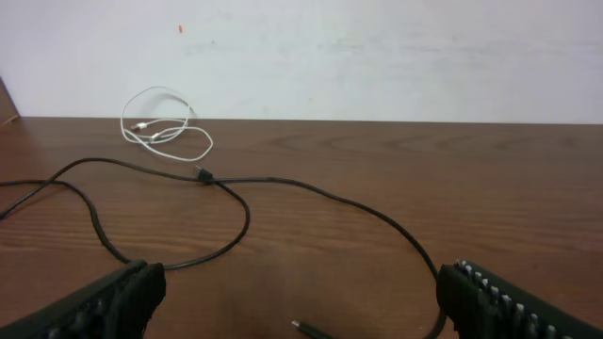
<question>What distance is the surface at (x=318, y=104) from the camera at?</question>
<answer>0.600 m</answer>
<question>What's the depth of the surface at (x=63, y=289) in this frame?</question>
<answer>0.274 m</answer>
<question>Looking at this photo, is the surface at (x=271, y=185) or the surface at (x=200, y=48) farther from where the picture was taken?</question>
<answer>the surface at (x=200, y=48)</answer>
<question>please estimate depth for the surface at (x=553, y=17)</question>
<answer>0.526 m</answer>
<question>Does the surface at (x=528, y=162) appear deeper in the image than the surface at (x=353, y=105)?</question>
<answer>no</answer>
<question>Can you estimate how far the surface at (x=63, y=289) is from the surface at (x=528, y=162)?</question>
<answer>0.632 m</answer>
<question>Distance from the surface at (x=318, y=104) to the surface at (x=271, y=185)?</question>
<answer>0.245 m</answer>
